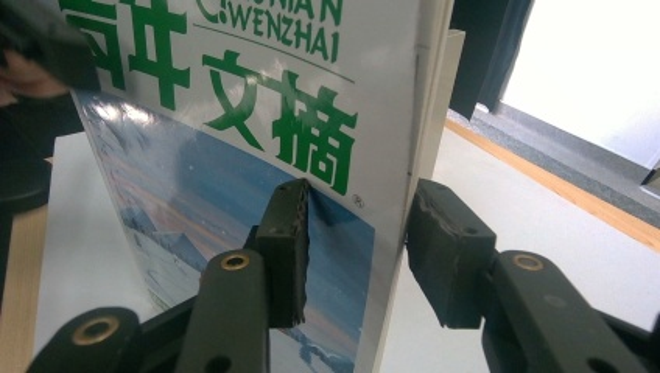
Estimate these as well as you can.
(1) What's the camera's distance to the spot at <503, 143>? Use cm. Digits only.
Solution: 166.8
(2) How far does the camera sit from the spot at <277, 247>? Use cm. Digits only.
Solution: 7.1
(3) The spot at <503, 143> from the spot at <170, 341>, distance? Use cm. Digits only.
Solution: 185.1
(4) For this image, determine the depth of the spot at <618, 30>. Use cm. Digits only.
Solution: 131.2
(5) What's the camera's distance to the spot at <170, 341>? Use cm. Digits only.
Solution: 6.3
